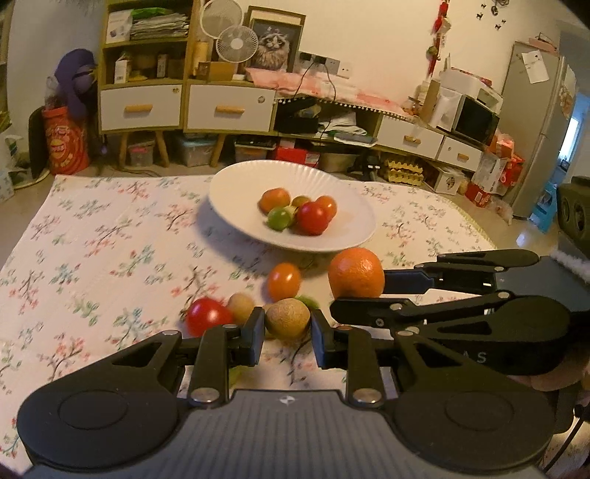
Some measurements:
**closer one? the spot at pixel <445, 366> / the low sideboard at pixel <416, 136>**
The spot at pixel <445, 366>.

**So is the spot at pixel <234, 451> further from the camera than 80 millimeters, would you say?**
No.

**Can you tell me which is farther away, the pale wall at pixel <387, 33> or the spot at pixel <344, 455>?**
The pale wall at pixel <387, 33>.

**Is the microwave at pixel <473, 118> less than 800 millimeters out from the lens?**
No.

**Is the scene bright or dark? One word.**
Bright

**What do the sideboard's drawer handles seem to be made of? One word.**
Wood

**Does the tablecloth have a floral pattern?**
Yes, it has small flowers and branches.

